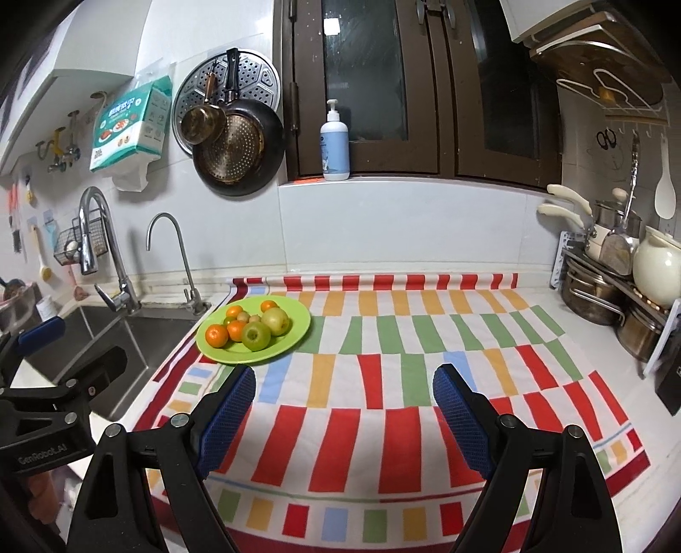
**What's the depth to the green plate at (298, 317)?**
48.9 centimetres

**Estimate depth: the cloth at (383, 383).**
34.9 centimetres

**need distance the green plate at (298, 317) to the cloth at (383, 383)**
21.5 centimetres

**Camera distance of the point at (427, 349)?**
41.1 centimetres

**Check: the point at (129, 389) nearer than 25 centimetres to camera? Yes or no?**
no

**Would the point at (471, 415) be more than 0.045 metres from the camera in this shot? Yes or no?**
yes

